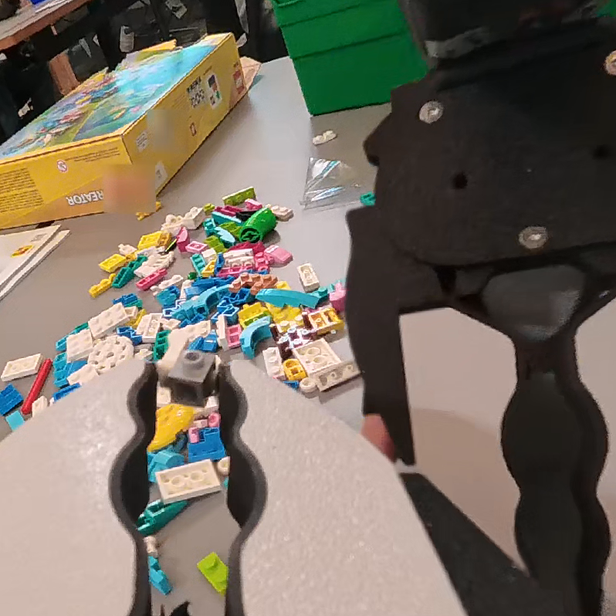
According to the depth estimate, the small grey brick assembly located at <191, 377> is 13.1 centimetres from the camera.
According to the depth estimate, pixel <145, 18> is 482.6 centimetres from the camera.
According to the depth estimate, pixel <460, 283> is 17.5 centimetres from the camera.
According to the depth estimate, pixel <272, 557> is 7.7 centimetres from the camera.
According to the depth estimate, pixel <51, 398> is 32.6 centimetres from the camera.
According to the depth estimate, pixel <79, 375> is 32.4 centimetres from the camera.
